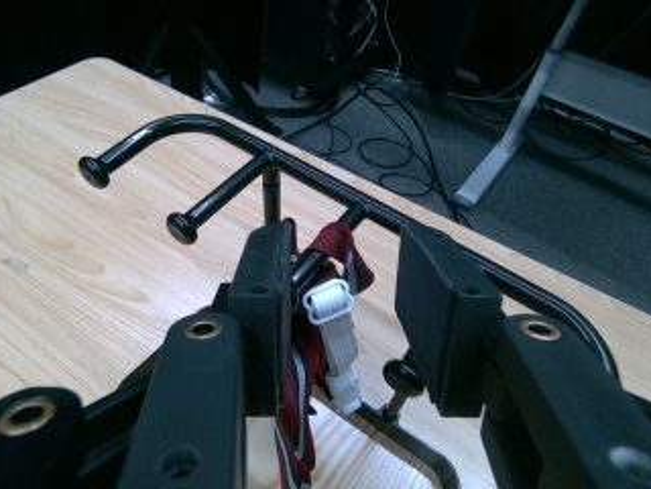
Input: Estimate depth: the strap near (346, 253). (in meters) Just the number.
Output: 0.150
Input: Estimate depth: the plastic adjuster near (332, 314). (in meters) Just the number.
Output: 0.138
Input: Estimate depth: the spot at pixel (450, 451). (in meters) Just the number.
Output: 0.293
Input: Estimate depth: the spot at pixel (409, 414). (in meters) Just the number.
Output: 0.306
Input: Estimate depth: the spot at pixel (540, 359). (in meters) Just the number.
Output: 0.063
Input: Estimate depth: the spot at pixel (110, 237). (in meters) Just the number.
Output: 0.382
Input: Give the depth of the rack near (184, 127) relative to the camera. (in meters) Just the number.
Output: 0.187
Input: How far away does the spot at pixel (302, 176) sit from the point where this was shot (meters)? Just the number.
Output: 0.175
